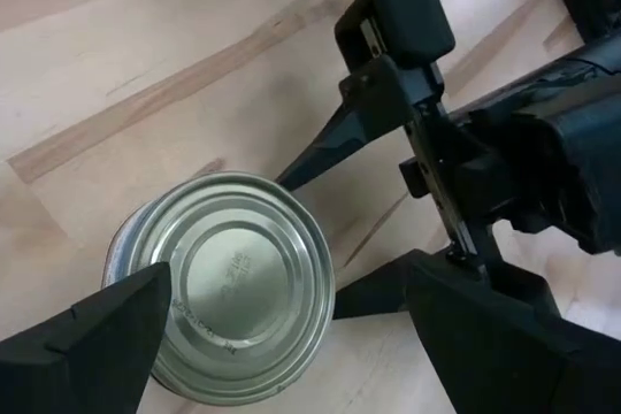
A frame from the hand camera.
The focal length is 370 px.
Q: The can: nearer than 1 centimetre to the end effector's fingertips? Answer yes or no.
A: No
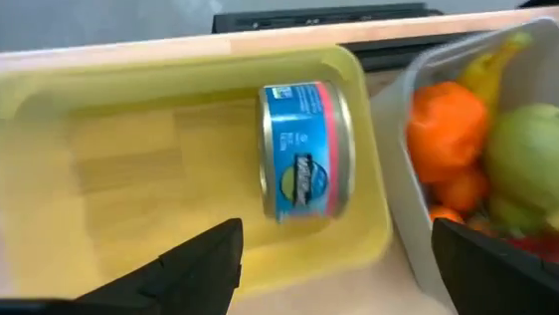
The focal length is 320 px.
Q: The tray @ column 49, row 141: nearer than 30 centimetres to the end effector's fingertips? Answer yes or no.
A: Yes
